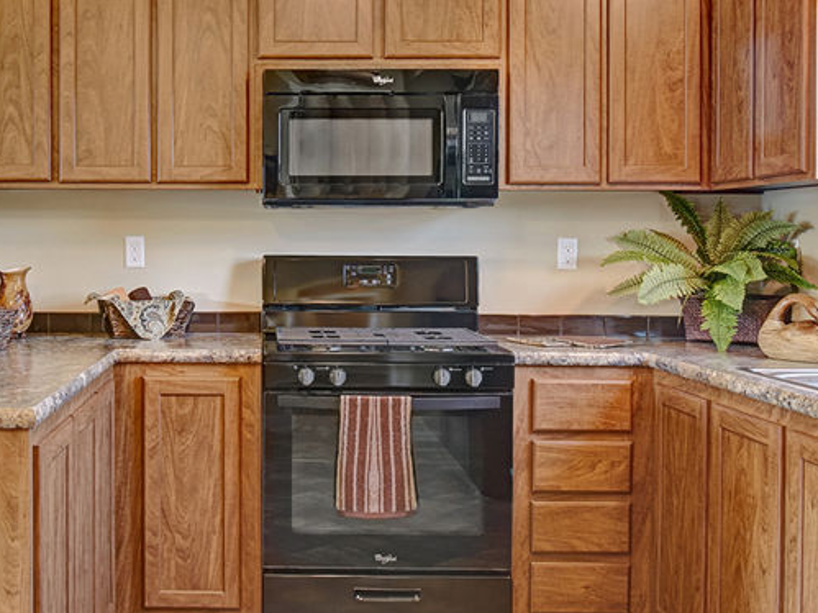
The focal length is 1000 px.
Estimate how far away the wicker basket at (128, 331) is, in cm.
337.5
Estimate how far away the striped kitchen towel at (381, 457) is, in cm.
301.8
